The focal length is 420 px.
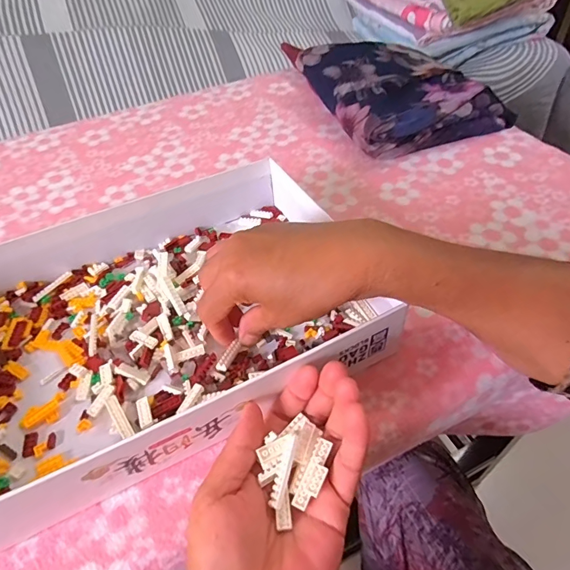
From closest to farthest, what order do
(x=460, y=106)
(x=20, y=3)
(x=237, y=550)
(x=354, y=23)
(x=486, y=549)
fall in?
(x=237, y=550)
(x=486, y=549)
(x=460, y=106)
(x=20, y=3)
(x=354, y=23)

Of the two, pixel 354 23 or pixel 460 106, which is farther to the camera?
pixel 354 23

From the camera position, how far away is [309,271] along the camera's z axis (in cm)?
25.2

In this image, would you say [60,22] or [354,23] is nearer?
[60,22]

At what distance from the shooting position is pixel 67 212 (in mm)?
486

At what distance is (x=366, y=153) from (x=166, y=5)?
921 mm

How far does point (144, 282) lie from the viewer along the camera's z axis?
0.383 m

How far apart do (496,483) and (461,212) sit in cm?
71.3

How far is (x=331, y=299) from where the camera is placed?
0.257m

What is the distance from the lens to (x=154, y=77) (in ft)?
3.490

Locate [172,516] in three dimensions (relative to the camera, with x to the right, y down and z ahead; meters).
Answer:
(-0.070, 0.143, 0.257)

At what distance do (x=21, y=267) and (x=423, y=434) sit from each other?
0.376 meters

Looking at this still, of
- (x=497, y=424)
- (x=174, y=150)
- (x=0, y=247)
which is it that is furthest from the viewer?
(x=497, y=424)

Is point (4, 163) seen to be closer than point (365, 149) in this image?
No

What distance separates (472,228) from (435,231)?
0.124ft

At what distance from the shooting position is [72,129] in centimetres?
62.2

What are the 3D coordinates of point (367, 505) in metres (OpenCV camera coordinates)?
(0.100, 0.269, 0.506)

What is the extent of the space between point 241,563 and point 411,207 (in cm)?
36.5

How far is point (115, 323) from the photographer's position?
0.348 m

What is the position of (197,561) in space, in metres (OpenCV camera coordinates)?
(-0.044, 0.137, 0.207)

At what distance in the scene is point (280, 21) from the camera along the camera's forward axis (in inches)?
48.11

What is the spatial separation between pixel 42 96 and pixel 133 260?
0.821 meters

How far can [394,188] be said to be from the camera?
0.473 metres
